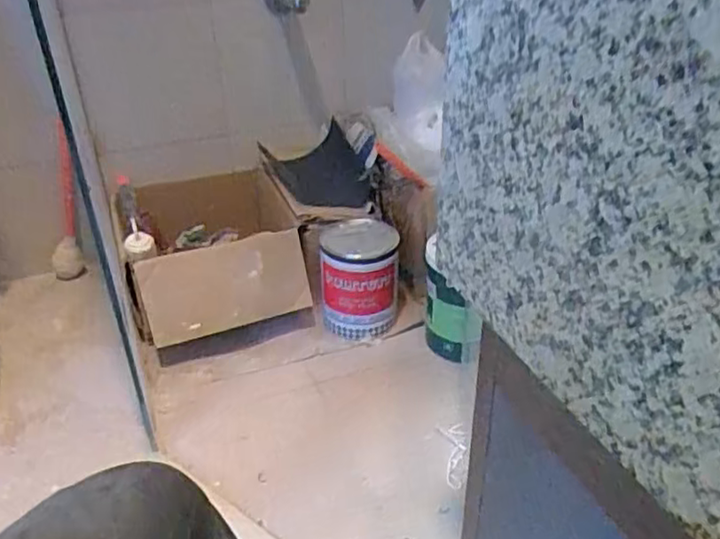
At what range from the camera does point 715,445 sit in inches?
8.31

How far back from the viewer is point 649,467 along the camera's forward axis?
24.3cm

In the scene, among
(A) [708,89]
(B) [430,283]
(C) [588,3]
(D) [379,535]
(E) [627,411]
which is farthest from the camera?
(B) [430,283]

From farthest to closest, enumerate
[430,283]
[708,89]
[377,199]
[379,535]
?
[377,199] > [430,283] > [379,535] > [708,89]

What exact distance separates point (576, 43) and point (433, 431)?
41.11 inches

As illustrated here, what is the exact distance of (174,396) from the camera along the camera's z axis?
129.6 cm

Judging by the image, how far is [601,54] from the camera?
219 millimetres

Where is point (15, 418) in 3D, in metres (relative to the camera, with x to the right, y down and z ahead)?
(-0.662, 0.287, 1.261)

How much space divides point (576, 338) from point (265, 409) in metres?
1.056

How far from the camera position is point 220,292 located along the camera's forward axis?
4.480 ft

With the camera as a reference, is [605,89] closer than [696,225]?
No

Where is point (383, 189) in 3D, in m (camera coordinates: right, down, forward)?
(0.053, -0.181, 1.484)

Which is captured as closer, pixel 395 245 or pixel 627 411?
pixel 627 411

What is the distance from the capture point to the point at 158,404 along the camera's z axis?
1285 millimetres

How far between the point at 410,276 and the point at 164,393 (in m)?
0.614

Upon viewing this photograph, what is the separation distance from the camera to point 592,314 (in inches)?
10.04

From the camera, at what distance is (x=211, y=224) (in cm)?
162.4

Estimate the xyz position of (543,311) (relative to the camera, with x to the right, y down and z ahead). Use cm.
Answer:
(8.1, 1.9, 28.7)

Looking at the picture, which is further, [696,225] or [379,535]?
[379,535]

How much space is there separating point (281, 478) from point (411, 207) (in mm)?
650

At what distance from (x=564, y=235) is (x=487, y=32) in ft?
0.308

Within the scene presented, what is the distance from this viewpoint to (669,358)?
22.2cm

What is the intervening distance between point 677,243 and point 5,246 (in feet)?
5.420
